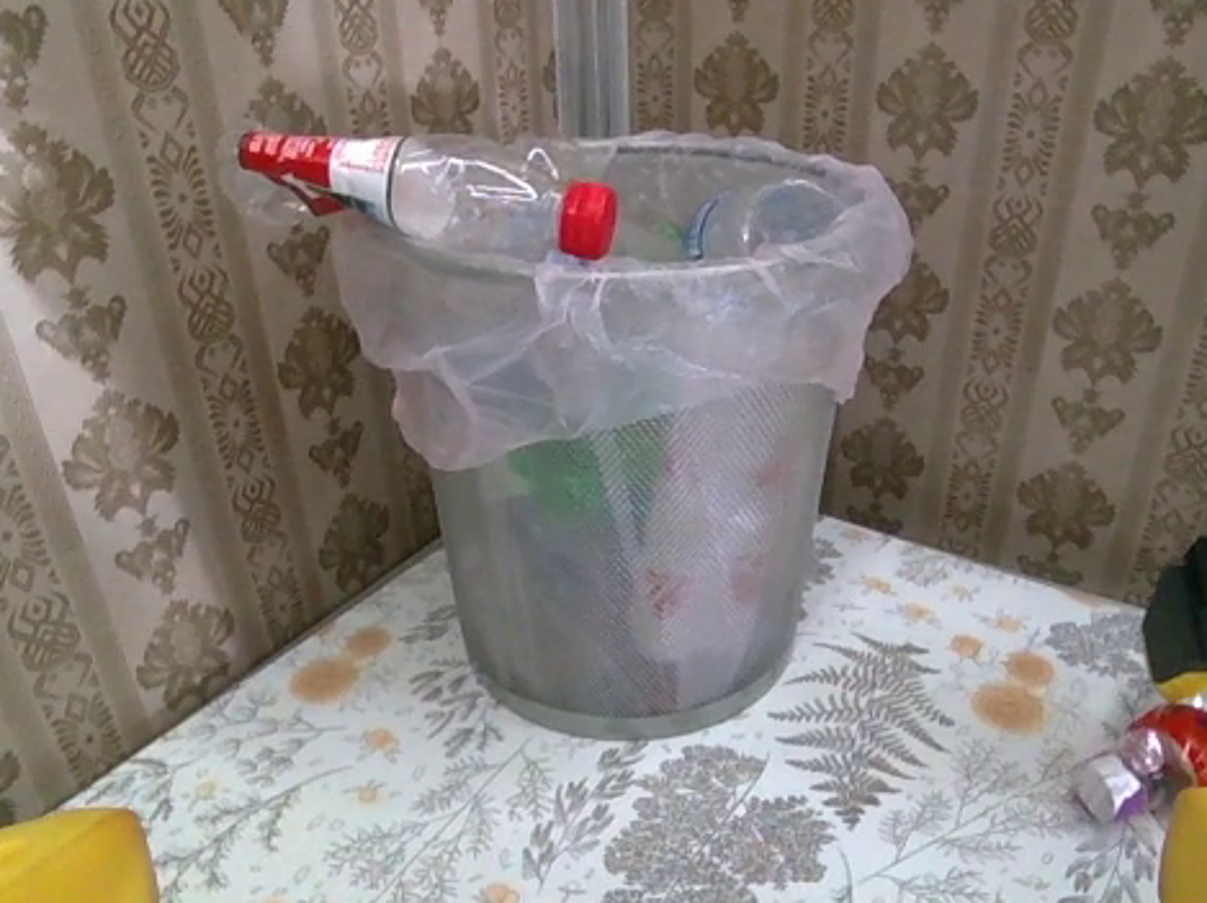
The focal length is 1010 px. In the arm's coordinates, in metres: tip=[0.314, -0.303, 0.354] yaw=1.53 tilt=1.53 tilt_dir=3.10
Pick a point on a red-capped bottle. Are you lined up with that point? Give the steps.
Red-capped bottle: pixel (441, 186)
Where the gripper would land if lowered straight down: below the picture
Gap right in the picture ≈ -0.082 m
Gap up in the picture ≈ 0.360 m
Picture right, in the arm's axes = (cos(yaw), sin(yaw)) = (cos(1.53), sin(1.53)) = (0.041, 0.999)
Picture up, in the arm's axes = (-sin(yaw), cos(yaw)) = (-0.999, 0.041)
Move = gap right × picture right + gap up × picture up = -0.082 × (0.041, 0.999) + 0.360 × (-0.999, 0.041) = (-0.363, -0.067) m
Target = tip + move = (0.314, -0.303) + (-0.363, -0.067) = (-0.049, -0.370) m
Length of the move = √((-0.363)² + (-0.067)²) = 0.369 m
Lined up (within 0.02 m)? 0.369 ≥ 0.02, so no
